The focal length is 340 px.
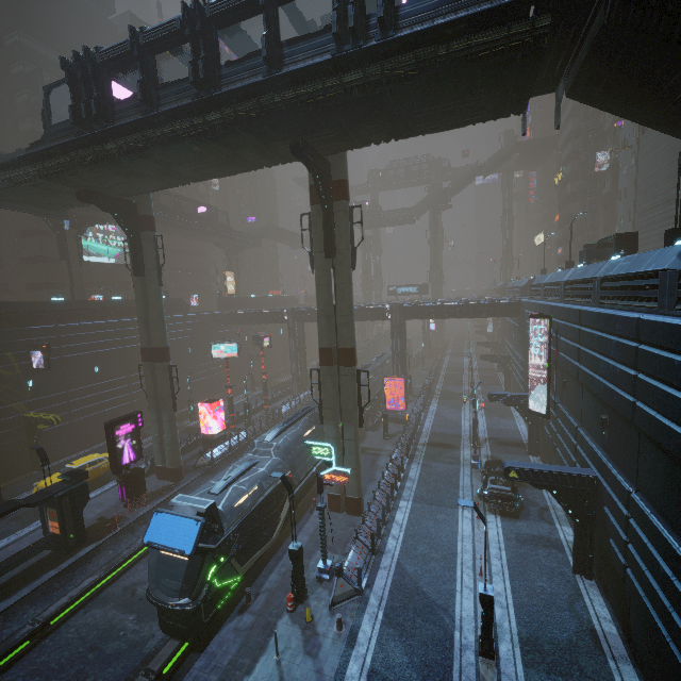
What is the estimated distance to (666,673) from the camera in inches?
392

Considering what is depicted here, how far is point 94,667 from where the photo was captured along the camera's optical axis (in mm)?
13547

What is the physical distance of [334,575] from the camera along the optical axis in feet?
52.9

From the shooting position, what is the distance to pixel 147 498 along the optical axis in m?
23.4

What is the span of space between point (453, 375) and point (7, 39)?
6973cm

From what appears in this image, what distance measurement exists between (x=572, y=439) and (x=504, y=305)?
1961 cm

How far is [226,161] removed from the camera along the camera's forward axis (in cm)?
1731

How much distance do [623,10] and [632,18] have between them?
0.40 metres

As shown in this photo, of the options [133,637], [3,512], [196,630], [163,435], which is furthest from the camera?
[163,435]

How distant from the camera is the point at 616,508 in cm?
1269

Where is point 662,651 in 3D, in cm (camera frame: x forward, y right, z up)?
(976, 922, -892)

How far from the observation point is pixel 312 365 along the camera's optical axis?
68250 mm

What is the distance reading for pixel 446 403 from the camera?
40250 millimetres

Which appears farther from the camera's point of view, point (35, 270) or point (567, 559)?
point (35, 270)

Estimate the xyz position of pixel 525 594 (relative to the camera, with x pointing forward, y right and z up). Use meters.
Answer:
(14.59, 7.91, -10.88)

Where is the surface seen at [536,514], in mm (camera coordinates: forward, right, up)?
(19703, 11360, -10067)

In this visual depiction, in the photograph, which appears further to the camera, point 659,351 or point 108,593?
point 108,593

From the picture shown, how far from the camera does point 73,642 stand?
14.6m

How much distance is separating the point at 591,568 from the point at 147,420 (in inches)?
1606

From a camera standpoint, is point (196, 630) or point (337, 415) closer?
point (196, 630)

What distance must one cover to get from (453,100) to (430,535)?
20429 mm

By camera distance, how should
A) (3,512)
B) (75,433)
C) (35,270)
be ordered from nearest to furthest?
1. (3,512)
2. (75,433)
3. (35,270)

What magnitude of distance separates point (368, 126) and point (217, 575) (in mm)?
20049
